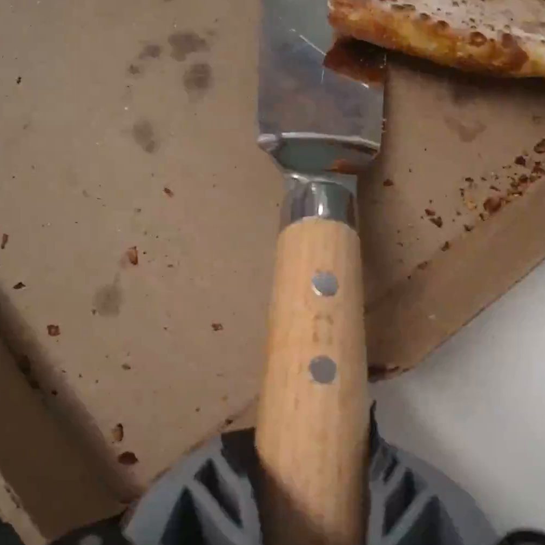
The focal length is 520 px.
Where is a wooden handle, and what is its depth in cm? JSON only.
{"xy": [314, 394], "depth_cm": 9.9}
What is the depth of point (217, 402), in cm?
16.2
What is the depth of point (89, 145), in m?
0.187
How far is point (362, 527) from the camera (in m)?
0.092
